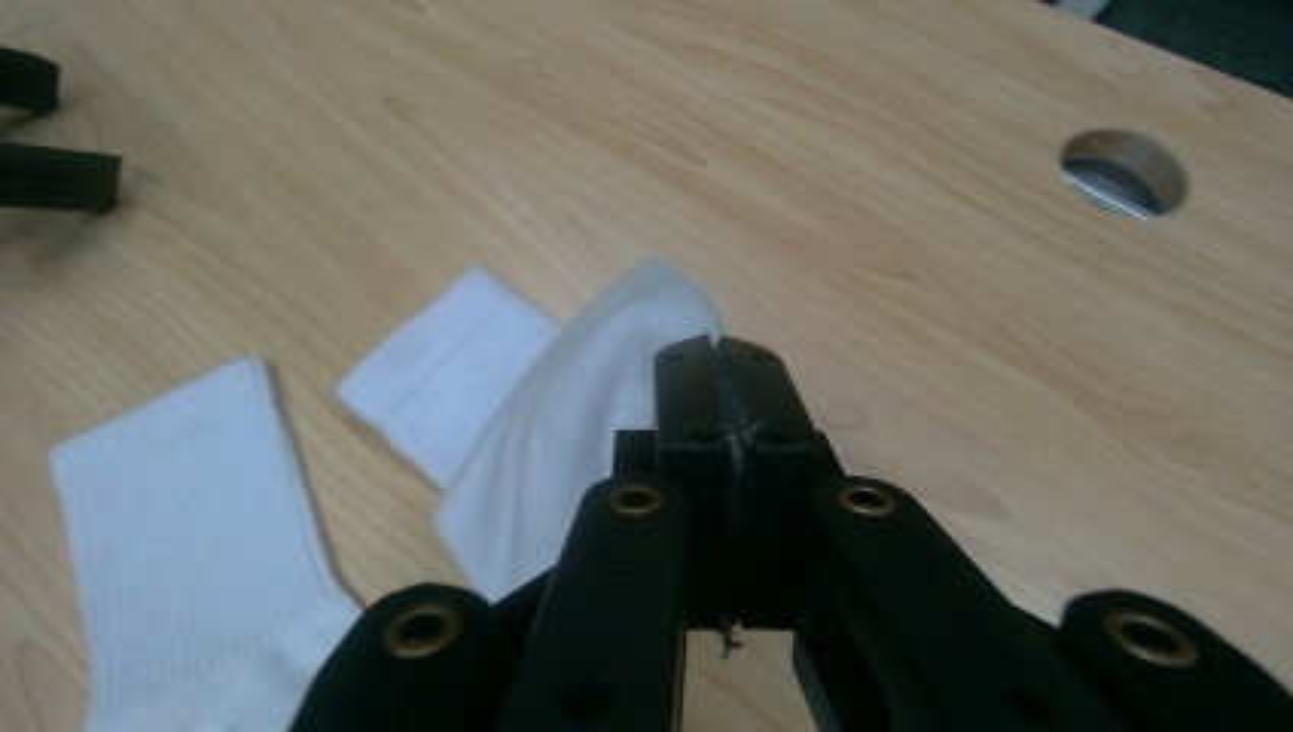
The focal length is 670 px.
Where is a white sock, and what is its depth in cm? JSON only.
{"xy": [218, 611], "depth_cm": 20.0}
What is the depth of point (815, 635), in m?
0.076
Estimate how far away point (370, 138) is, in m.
0.297
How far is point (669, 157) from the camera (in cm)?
28.6
